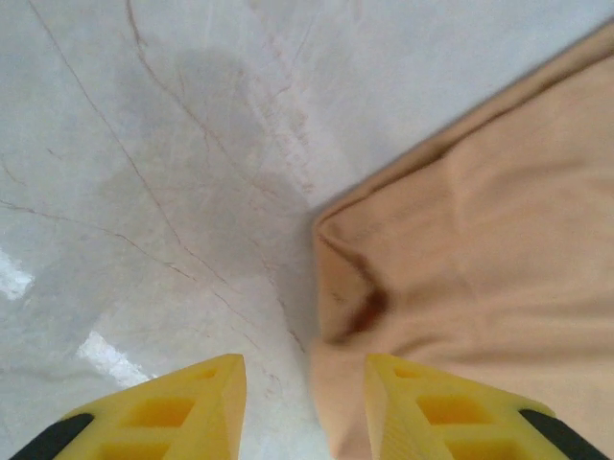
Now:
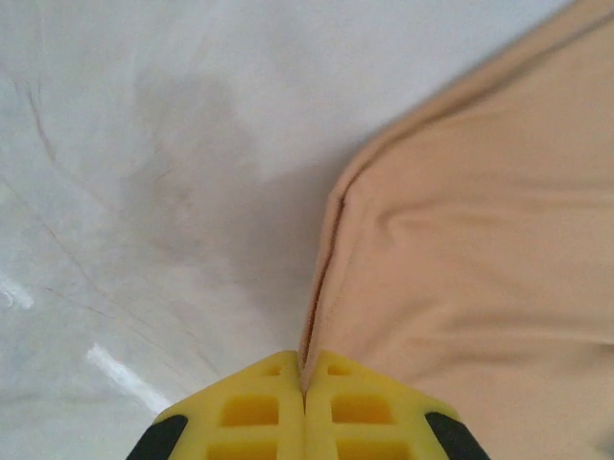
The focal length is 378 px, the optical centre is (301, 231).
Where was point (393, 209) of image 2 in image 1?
[528, 165]
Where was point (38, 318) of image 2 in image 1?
[104, 274]
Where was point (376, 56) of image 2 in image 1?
out of view
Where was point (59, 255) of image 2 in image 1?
[136, 192]
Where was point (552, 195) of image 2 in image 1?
out of view
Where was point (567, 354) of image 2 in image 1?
out of view
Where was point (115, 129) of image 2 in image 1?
[225, 26]
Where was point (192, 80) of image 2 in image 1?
out of view
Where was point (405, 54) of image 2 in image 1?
out of view
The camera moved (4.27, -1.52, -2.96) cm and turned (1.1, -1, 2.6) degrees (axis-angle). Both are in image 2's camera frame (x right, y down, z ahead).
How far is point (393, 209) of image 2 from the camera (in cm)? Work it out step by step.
Match in image 1: (528, 165)
Lens distortion: small
With the camera's turn undone = (528, 165) rotated by (-1.1, 1, -2.6) degrees = (533, 161)
Parallax in x = 533 − 393 = 140 px
Pixels from centre = 533 − 301 = 232 px
Depth = (focal length × move right − pixels from centre × move ahead) ÷ parallax = (378 × 4.27 − 232 × (-2.96)) ÷ 140 = (1614.06 − (-686.72)) ÷ 140 = 2300.78 ÷ 140 = 16.4 cm
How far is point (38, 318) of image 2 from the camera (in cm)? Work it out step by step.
Match in image 1: (104, 274)
Lens distortion: small
With the camera's turn undone = (104, 274) rotated by (-1.1, 1, -2.6) degrees = (114, 290)
Parallax in x = 114 − 38 = 76 px
Pixels from centre = 114 − 301 = -187 px
Depth = (focal length × move right − pixels from centre × move ahead) ÷ parallax = (378 × 4.27 − (-187) × (-2.96)) ÷ 76 = (1614.06 − 553.52) ÷ 76 = 1060.54 ÷ 76 = 14.0 cm
